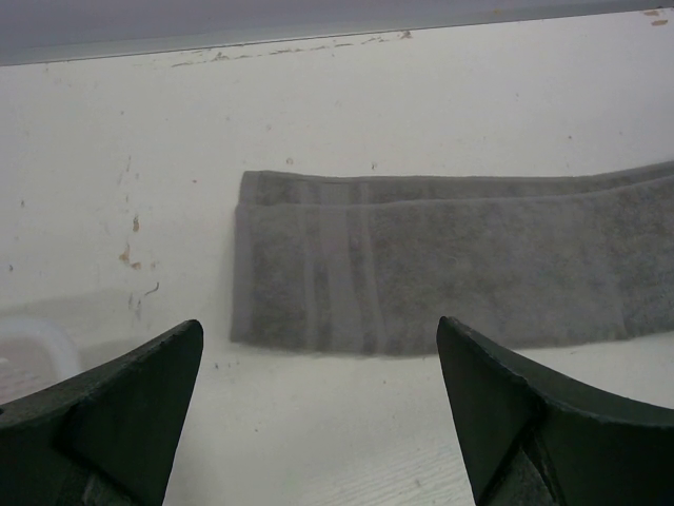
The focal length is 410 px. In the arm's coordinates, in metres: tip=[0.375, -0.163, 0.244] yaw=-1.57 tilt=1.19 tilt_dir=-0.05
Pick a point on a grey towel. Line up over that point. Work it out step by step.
Grey towel: at (560, 260)
Spot straight below the gripper: (298, 372)
Offset right in the picture ≈ 0.279 m
Offset up in the picture ≈ 0.118 m
Picture right, in the arm's axes = (cos(yaw), sin(yaw)) = (cos(-1.57), sin(-1.57)) = (0.001, -1.000)
Picture up, in the arm's axes = (-sin(yaw), cos(yaw)) = (1.000, 0.001)
Move = offset right · picture right + offset up · picture up = 0.279 · (0.001, -1.000) + 0.118 · (1.000, 0.001) = (0.118, -0.279) m
Goal = tip + move = (0.375, -0.163) + (0.118, -0.279) = (0.493, -0.442) m
Distance to move = √(0.118² + (-0.279)²) = 0.303 m
Lined up before the move (within 0.02 m)? 0.303 ≥ 0.02, so no
